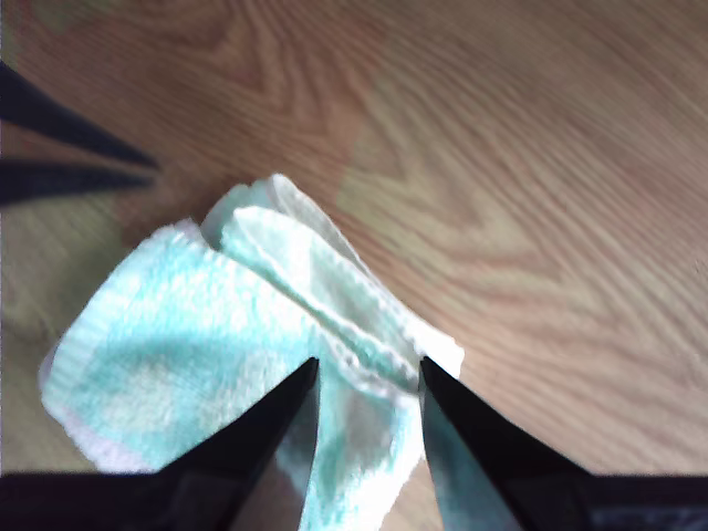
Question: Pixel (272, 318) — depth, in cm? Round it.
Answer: Depth: 17 cm.

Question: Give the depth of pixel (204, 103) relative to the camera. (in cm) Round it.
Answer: Looks like 22 cm.

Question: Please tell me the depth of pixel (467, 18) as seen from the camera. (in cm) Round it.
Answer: Looks like 19 cm.

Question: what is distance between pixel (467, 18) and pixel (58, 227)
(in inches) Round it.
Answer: 8 in or so.

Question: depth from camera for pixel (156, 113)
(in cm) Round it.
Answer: Maybe 23 cm.

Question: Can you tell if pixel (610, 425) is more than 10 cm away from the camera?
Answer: yes

